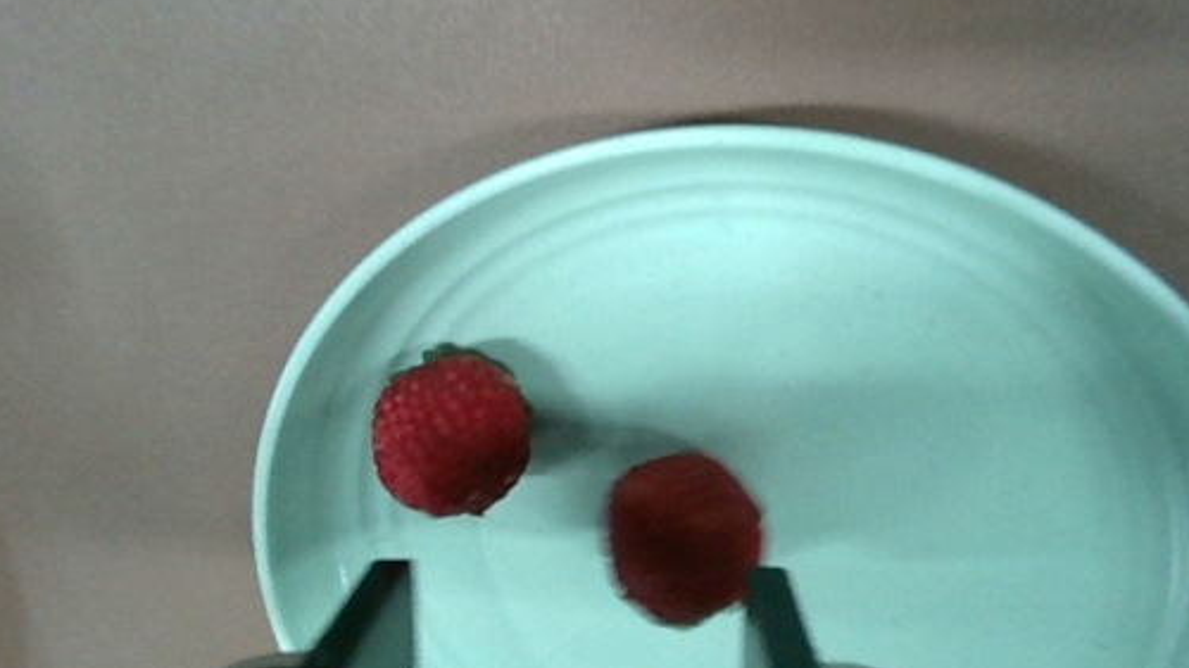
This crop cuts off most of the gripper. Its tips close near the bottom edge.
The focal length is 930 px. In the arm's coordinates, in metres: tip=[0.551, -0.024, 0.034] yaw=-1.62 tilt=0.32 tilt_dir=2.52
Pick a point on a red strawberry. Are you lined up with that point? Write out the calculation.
Red strawberry: pixel (683, 521)
Where the gripper would land: (597, 582)
Error right in the image ≈ 0.016 m
Error up in the image ≈ 0.015 m
Image right, in the arm's axes = (cos(yaw), sin(yaw)) = (cos(-1.62), sin(-1.62)) = (-0.049, -0.999)
Image up, in the arm's axes = (-sin(yaw), cos(yaw)) = (0.999, -0.049)
Move = error right × image right + error up × image up = 0.016 × (-0.049, -0.999) + 0.015 × (0.999, -0.049) = (0.014, -0.017) m
Goal = tip + move = (0.551, -0.024) + (0.014, -0.017) = (0.565, -0.041) m
Distance to move = √(0.014² + (-0.017)²) = 0.022 m
Lined up (within 0.02 m)? 0.022 ≥ 0.02, so no
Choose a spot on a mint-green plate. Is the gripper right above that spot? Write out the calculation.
Mint-green plate: pixel (1026, 481)
Where the gripper would land: (597, 582)
Error right in the image ≈ 0.080 m
Error up in the image ≈ 0.019 m
Image right, in the arm's axes = (cos(yaw), sin(yaw)) = (cos(-1.62), sin(-1.62)) = (-0.049, -0.999)
Image up, in the arm's axes = (-sin(yaw), cos(yaw)) = (0.999, -0.049)
Move = error right × image right + error up × image up = 0.080 × (-0.049, -0.999) + 0.019 × (0.999, -0.049) = (0.015, -0.081) m
Goal = tip + move = (0.551, -0.024) + (0.015, -0.081) = (0.566, -0.105) m
Distance to move = √(0.015² + (-0.081)²) = 0.082 m
Lined up (within 0.02 m)? 0.082 ≥ 0.02, so no
